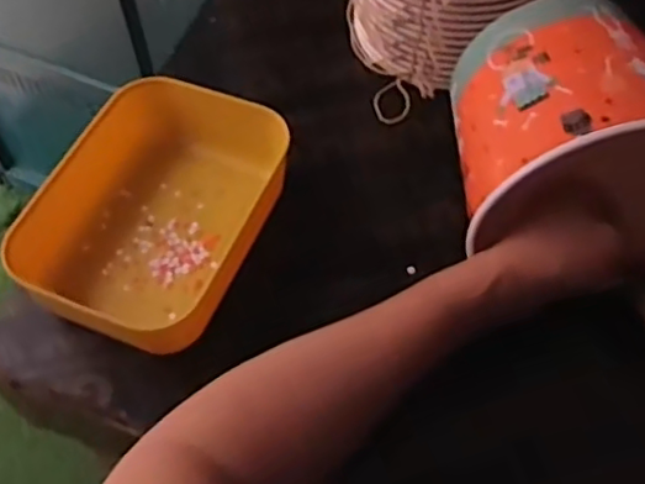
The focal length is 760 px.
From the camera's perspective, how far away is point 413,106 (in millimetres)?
604

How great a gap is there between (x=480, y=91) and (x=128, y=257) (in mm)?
265

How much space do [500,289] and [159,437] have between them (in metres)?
0.20

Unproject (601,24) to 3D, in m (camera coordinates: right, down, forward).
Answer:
(0.168, -0.132, 0.463)

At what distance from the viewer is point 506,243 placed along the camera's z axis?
1.433ft

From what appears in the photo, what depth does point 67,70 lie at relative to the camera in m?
1.13

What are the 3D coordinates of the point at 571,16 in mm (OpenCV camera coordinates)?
(154, -139, 472)

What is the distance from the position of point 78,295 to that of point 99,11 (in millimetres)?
620

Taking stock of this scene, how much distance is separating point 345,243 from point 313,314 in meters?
0.06

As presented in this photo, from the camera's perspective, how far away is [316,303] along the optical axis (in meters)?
0.52

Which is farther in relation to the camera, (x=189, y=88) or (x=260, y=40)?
(x=260, y=40)

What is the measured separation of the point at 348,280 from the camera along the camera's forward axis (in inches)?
20.89

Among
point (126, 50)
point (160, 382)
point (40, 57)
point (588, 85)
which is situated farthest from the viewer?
point (40, 57)

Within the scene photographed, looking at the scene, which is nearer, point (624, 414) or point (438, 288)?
point (438, 288)

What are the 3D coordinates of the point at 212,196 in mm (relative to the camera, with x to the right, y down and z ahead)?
(-81, -33, 558)

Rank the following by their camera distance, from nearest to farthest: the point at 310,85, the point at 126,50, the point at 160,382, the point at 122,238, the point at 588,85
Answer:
the point at 588,85 < the point at 160,382 < the point at 122,238 < the point at 310,85 < the point at 126,50

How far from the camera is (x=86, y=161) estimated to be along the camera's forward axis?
53.5 cm

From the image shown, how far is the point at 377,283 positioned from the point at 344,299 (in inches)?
1.02

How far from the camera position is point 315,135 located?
1.981 feet

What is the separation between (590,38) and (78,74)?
2.863 ft

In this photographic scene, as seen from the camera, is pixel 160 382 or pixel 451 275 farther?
pixel 160 382

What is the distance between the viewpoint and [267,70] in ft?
2.10

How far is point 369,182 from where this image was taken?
1.880 ft
